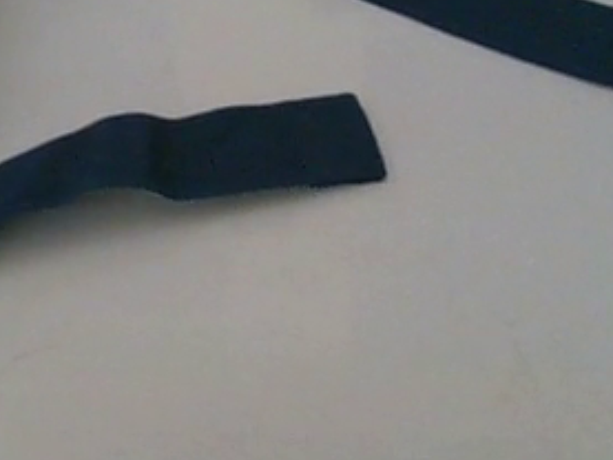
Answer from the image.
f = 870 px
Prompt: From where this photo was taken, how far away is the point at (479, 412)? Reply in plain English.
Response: The z-distance from the camera to the point at (479, 412) is 163 millimetres.

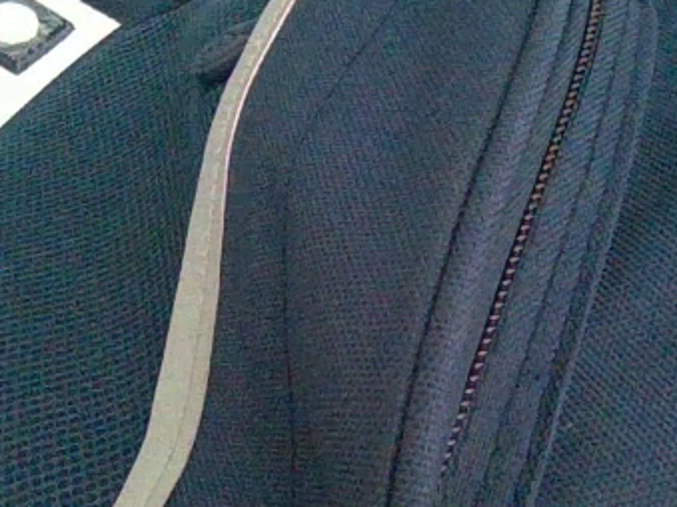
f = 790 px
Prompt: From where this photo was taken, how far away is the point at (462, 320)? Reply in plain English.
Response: The z-distance from the camera to the point at (462, 320) is 85 millimetres.

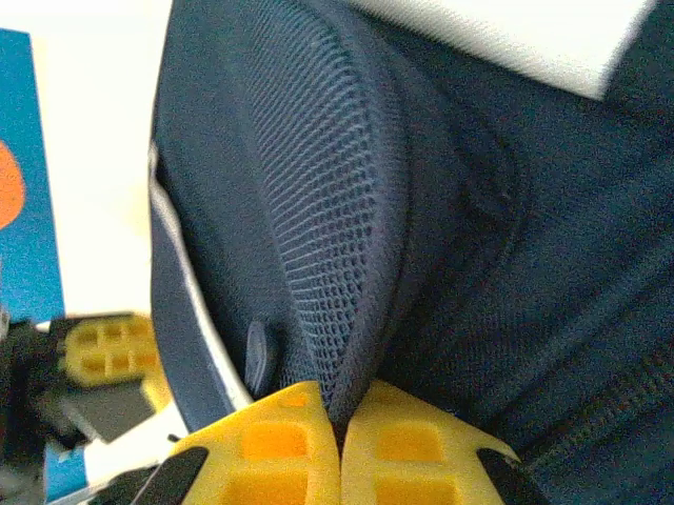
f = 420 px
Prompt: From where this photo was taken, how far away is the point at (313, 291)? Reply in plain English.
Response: The z-distance from the camera to the point at (313, 291) is 86 millimetres.

